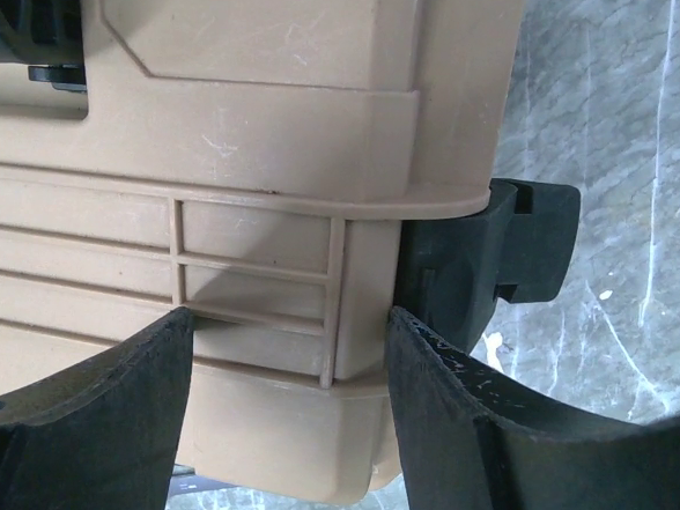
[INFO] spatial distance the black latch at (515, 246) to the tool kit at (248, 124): 112mm
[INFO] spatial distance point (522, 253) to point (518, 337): 195mm
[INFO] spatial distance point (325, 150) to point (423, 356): 56mm
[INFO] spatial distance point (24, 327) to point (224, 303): 76mm
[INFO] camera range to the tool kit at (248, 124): 126mm
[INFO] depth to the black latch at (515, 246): 188mm
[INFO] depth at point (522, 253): 190mm
